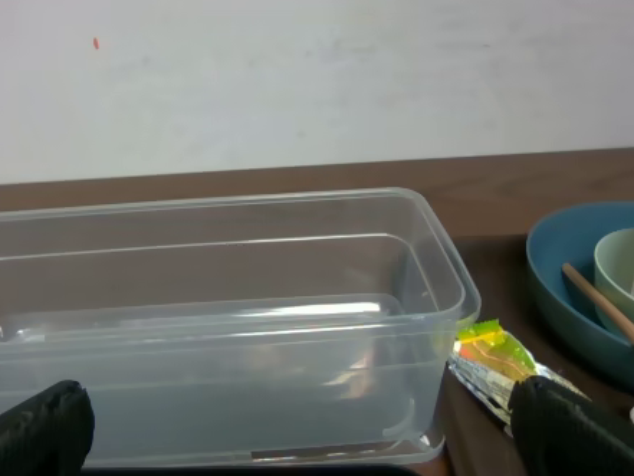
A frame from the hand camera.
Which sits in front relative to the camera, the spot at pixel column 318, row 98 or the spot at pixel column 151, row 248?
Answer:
the spot at pixel column 151, row 248
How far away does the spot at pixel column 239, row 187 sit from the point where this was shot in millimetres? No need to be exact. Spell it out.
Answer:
five hundred seventy-six millimetres
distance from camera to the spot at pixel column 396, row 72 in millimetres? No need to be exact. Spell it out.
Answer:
five hundred sixty-nine millimetres
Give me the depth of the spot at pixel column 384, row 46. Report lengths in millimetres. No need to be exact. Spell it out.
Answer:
five hundred fifty-two millimetres
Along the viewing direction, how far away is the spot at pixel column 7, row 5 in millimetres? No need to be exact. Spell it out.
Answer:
five hundred two millimetres
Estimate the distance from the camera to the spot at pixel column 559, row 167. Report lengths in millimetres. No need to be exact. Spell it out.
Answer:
five hundred eighty-nine millimetres
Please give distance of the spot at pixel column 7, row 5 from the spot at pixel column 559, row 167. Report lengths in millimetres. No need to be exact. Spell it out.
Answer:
six hundred seventy-four millimetres
